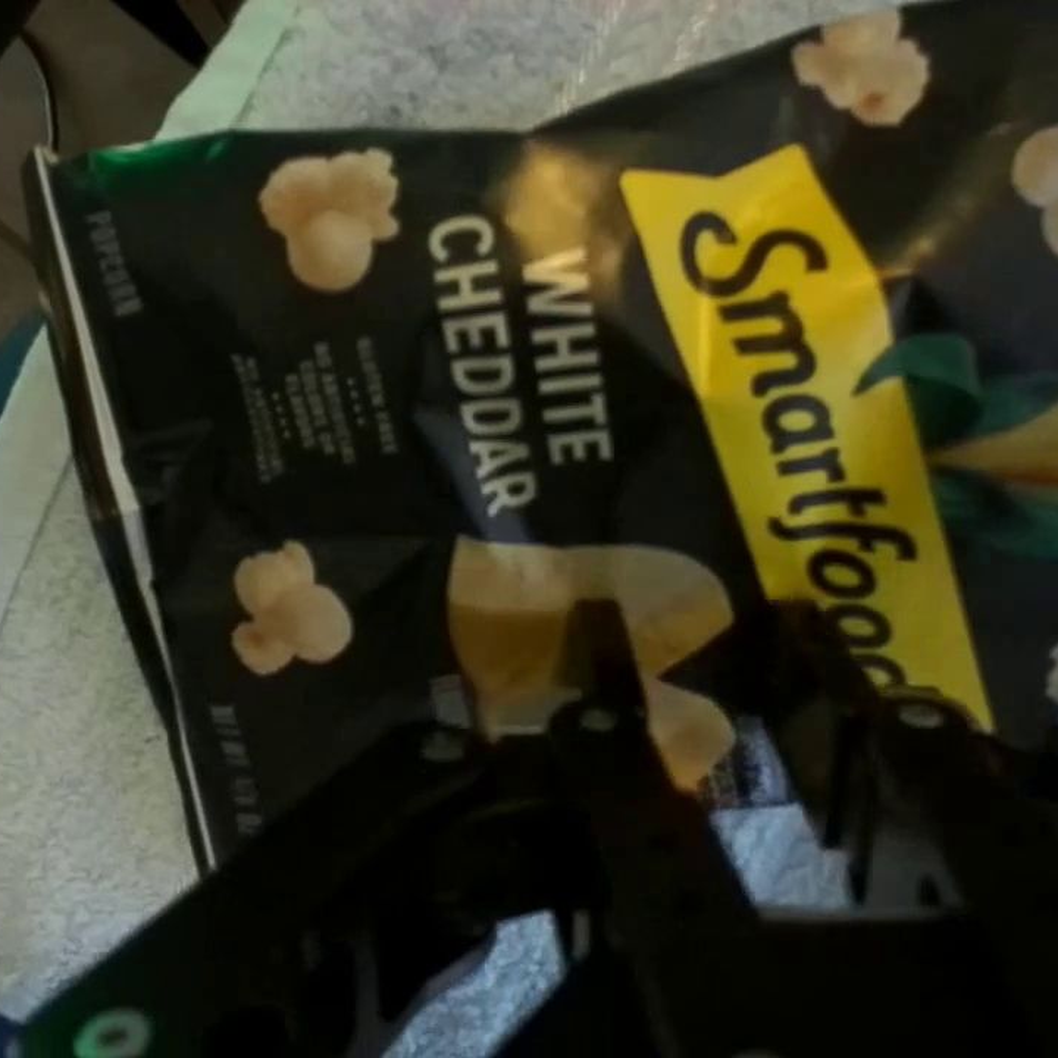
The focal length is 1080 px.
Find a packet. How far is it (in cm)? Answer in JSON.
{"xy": [845, 332], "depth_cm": 13.9}
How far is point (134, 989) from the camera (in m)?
0.086
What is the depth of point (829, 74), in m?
0.137
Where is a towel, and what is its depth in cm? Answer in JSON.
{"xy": [16, 854], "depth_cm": 18.9}
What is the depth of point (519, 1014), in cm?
19.4
